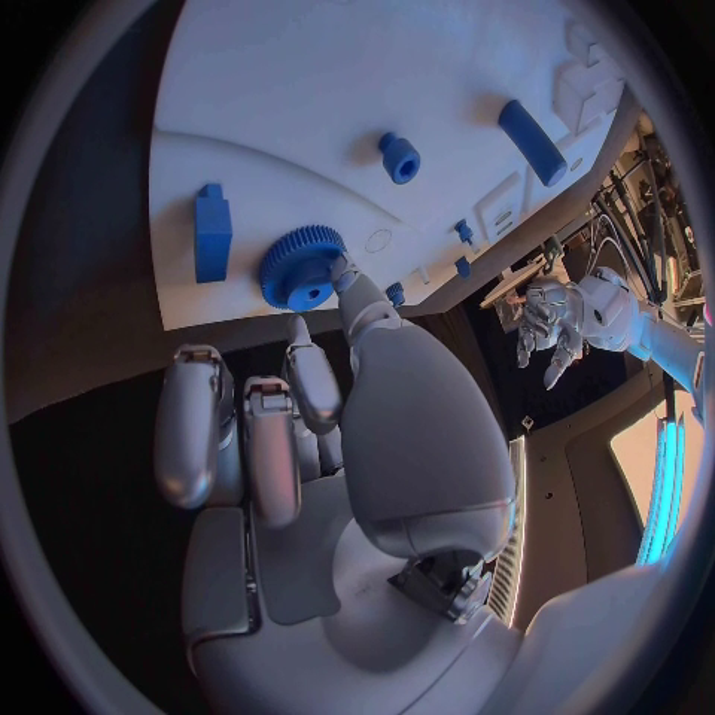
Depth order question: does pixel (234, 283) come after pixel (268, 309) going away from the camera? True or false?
false
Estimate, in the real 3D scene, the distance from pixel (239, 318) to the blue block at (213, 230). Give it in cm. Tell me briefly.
Around 10.4 centimeters.
